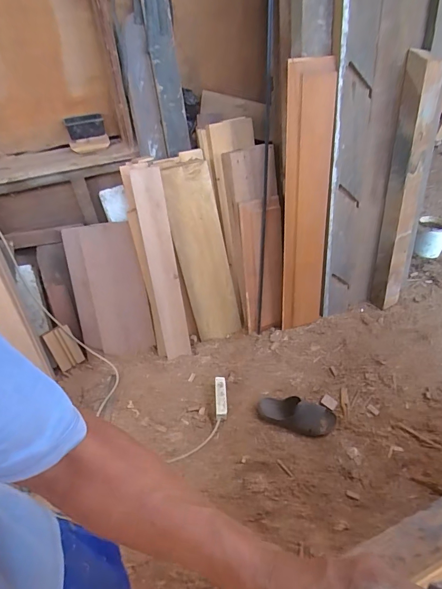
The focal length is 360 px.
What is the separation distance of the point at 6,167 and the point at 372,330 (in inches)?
63.50

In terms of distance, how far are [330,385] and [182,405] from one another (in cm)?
59.2

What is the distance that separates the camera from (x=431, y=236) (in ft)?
6.64

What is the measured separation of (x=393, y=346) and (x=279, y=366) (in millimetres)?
524

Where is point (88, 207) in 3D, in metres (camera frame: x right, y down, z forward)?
(-0.526, -0.347, 1.445)

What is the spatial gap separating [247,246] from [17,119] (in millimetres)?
946

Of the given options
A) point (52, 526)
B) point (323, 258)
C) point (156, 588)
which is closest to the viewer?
point (52, 526)

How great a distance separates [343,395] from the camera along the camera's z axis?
1.42 m

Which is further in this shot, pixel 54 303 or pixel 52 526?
pixel 54 303

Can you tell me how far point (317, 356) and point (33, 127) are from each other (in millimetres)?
1387

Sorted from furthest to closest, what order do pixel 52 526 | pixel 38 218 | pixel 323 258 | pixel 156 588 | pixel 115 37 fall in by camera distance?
pixel 323 258
pixel 38 218
pixel 115 37
pixel 156 588
pixel 52 526

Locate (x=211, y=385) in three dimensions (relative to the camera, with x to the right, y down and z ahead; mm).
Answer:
(-38, 359, 1424)

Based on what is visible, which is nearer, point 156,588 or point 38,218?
point 156,588

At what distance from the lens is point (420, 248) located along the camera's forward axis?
2072 millimetres

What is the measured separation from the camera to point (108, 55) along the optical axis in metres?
1.15

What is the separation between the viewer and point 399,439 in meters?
1.28

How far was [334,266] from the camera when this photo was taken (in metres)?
1.58

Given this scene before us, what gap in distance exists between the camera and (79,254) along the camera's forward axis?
1.46m

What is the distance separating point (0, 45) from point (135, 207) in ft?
1.99

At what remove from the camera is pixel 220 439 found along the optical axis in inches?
50.41

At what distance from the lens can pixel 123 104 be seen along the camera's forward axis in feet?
4.16

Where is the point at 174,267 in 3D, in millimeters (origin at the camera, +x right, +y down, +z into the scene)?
(-181, -105, 1427)

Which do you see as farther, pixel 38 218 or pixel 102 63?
pixel 38 218
